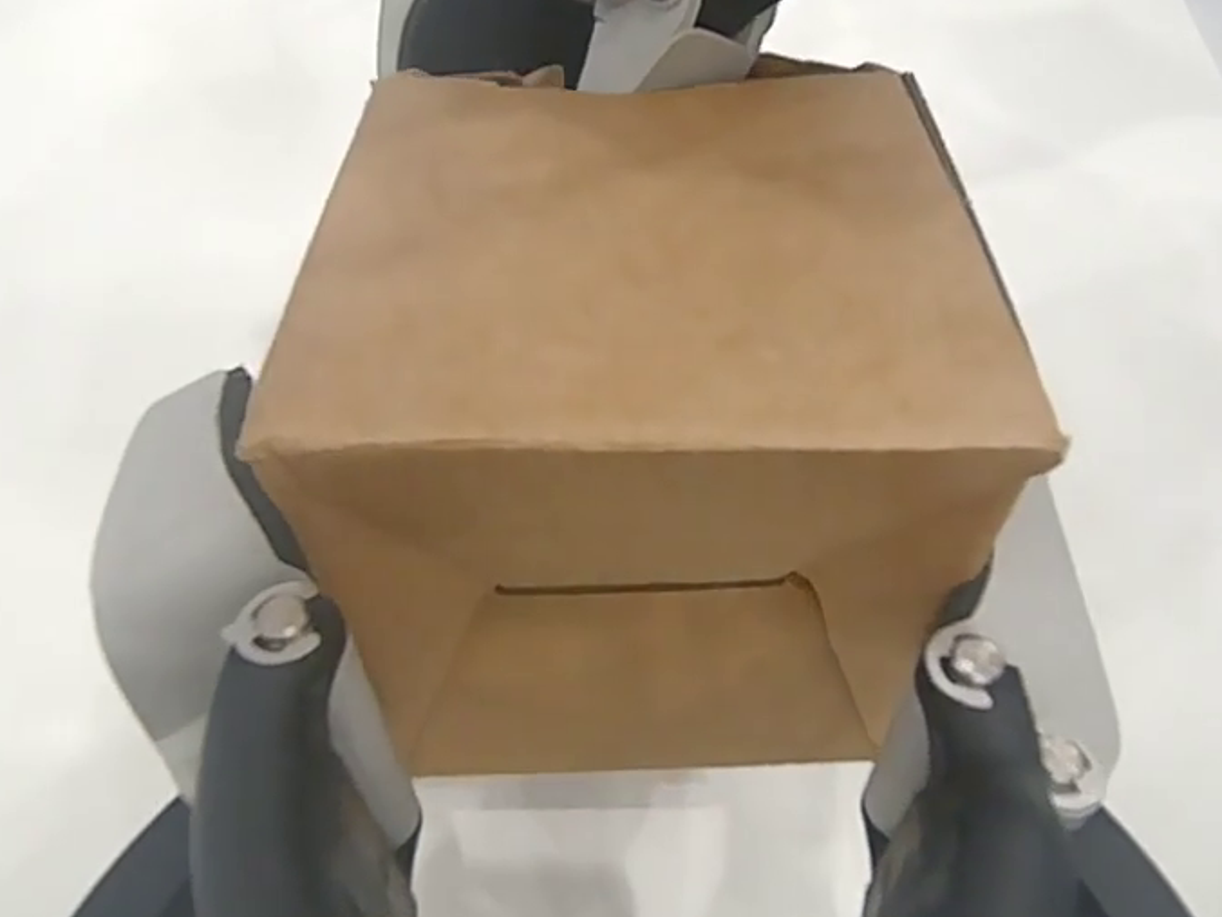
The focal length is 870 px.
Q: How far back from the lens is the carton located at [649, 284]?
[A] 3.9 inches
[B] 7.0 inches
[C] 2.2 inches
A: A
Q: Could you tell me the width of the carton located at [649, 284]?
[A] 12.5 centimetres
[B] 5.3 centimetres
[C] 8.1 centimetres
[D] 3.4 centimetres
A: C
